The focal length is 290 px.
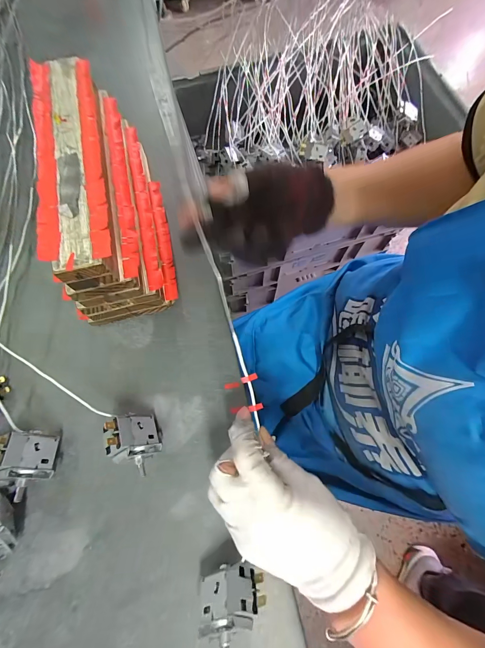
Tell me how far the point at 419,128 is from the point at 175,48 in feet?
5.23

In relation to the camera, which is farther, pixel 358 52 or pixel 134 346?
pixel 358 52

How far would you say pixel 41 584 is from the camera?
10.33 inches

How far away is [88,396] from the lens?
308 millimetres

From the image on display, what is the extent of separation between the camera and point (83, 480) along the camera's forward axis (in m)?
0.29

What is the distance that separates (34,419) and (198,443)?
0.592 ft

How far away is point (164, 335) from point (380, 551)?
0.99 meters

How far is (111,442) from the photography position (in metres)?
0.25

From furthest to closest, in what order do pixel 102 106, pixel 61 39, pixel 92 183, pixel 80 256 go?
pixel 61 39 > pixel 102 106 > pixel 92 183 > pixel 80 256

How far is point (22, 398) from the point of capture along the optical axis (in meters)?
0.32

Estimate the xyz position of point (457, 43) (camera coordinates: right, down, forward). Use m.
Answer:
(1.243, -1.620, 1.668)

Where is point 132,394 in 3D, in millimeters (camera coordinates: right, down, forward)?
(-119, 76, 313)

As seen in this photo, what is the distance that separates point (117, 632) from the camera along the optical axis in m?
0.25

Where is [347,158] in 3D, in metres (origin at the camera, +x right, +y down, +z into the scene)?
(0.245, -0.383, 0.670)

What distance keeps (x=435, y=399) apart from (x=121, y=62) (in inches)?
26.86

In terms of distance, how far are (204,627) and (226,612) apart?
0.02 m

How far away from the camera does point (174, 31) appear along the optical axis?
1.49 meters

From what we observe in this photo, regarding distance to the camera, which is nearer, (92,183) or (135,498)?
(92,183)

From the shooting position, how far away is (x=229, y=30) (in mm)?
1598

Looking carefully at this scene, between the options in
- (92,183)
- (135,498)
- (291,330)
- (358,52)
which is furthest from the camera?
(358,52)

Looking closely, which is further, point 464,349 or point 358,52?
point 358,52

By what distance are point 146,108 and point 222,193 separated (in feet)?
1.56

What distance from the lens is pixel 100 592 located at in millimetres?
261
